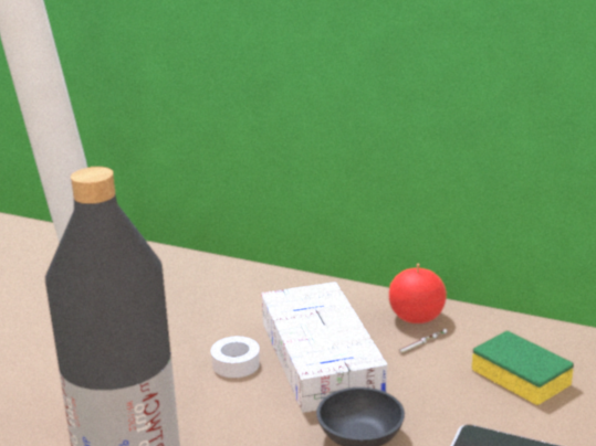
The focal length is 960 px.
For my depth test, please say which of the bottle at (113, 348) and the spot at (326, 328) is the farther object.
1: the bottle at (113, 348) 2: the spot at (326, 328)
=> 2
Could you estimate how much farther the spot at (248, 113) is from the camera than the sponge at (522, 367)?
1: 49.8cm 2: 34.8cm 3: 24.4cm 4: 71.0cm
=> 1
how far behind the spot at (430, 307), depth-wise, is the spot at (268, 251)?
1: 103.7cm 2: 22.4cm 3: 48.2cm
=> 3
how about the spot at (20, 96), is it farther than 50cm from the camera
1: Yes 2: No
=> 1
The spot at (124, 443) nearer to the lens than the spot at (39, 283)?
1: Yes 2: No
=> 1
